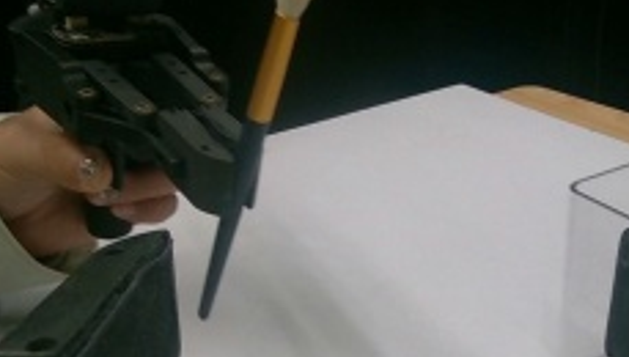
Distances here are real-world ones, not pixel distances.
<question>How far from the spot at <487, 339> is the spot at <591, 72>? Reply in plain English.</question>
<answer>About 1.380 m.</answer>
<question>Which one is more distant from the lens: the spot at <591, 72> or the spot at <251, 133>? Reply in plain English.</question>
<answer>The farther one is the spot at <591, 72>.</answer>
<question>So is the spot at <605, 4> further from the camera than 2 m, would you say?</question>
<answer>no</answer>
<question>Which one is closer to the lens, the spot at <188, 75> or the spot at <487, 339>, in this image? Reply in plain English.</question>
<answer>Going with the spot at <188, 75>.</answer>
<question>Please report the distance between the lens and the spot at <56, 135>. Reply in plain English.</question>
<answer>Its depth is about 0.257 m.</answer>
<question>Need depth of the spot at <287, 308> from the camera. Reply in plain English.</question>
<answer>It's 0.346 m away.</answer>
